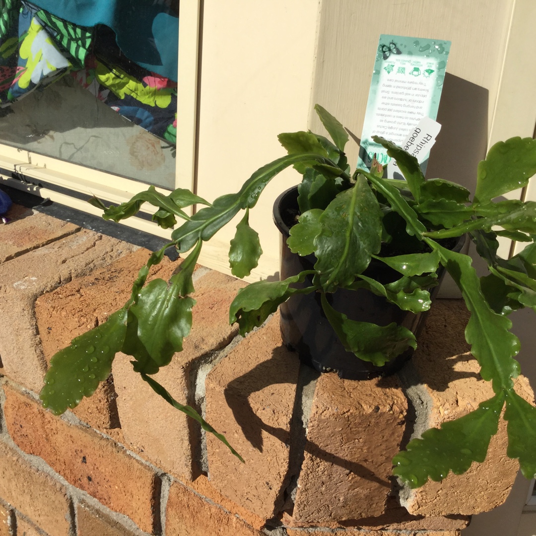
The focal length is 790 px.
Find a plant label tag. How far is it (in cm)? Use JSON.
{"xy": [401, 92], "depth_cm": 62.3}
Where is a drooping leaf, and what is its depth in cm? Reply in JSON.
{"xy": [234, 202], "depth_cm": 52.0}
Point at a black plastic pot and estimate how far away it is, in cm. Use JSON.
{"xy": [352, 303], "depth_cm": 54.7}
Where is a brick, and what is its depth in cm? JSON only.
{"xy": [178, 379], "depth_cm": 62.5}
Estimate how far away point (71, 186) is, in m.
0.886
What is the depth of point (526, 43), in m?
0.625
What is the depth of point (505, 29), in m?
0.629
